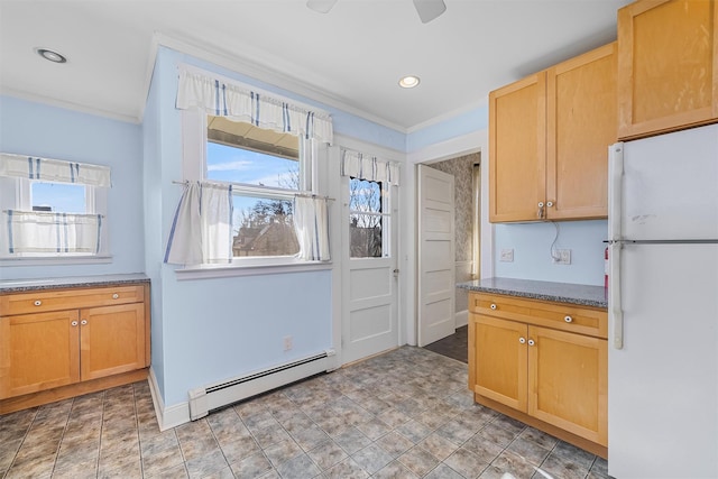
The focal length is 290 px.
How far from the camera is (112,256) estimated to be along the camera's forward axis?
3.08 m

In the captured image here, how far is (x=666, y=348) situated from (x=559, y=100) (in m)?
1.60

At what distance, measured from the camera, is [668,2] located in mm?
1435

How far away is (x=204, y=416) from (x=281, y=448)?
27.3 inches

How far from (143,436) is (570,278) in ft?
10.4

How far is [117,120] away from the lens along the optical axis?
3.12 metres

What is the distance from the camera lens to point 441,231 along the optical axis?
3.81 meters

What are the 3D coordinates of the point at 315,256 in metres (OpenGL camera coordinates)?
(-0.38, -0.15, -2.62)

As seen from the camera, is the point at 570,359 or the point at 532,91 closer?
the point at 570,359

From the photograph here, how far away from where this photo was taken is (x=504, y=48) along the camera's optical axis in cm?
212

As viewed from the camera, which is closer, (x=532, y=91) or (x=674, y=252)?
(x=674, y=252)

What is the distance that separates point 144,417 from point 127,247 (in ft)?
6.12

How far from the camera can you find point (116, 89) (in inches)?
104

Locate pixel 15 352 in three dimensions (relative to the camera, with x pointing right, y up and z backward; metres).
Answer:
(-2.54, -0.84, -2.18)

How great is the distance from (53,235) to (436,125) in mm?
3984

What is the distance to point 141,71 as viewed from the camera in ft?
7.88

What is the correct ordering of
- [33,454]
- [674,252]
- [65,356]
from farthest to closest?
[65,356] > [33,454] > [674,252]

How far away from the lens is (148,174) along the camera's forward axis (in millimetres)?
2678

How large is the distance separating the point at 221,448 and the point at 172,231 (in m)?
1.39

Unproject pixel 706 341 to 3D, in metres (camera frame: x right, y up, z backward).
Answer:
(1.48, -0.44, -1.26)

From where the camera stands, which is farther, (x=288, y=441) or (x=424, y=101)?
(x=424, y=101)

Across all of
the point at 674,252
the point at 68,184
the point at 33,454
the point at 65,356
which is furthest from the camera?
the point at 68,184

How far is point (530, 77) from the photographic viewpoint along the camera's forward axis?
7.05 feet
